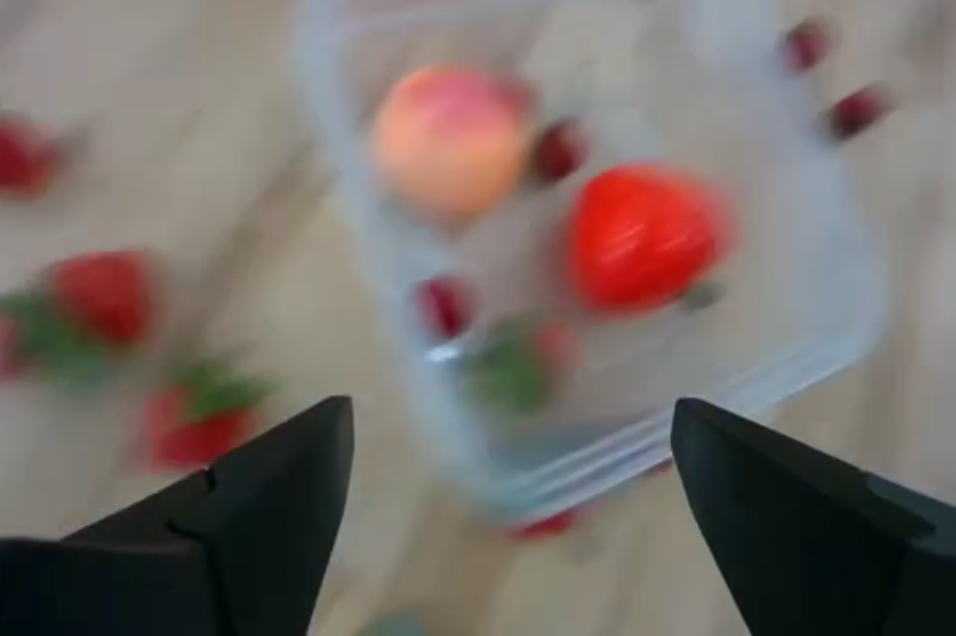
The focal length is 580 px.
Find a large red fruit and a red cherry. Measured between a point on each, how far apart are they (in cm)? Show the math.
Large red fruit: pixel (646, 225), depth ≈ 21.1 cm
Red cherry: pixel (559, 146), depth ≈ 24.1 cm
Gap in the image plane ≈ 4.6 cm
Depth gap = 24.1 - 21.1 = 3.0 cm
Straight-line distance = √(gap in the image plane² + depth gap²) = √(4.6² + 3.0²) = 5.5 cm
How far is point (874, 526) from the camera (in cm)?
6.2
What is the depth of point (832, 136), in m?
0.311
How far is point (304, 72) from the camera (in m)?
0.234
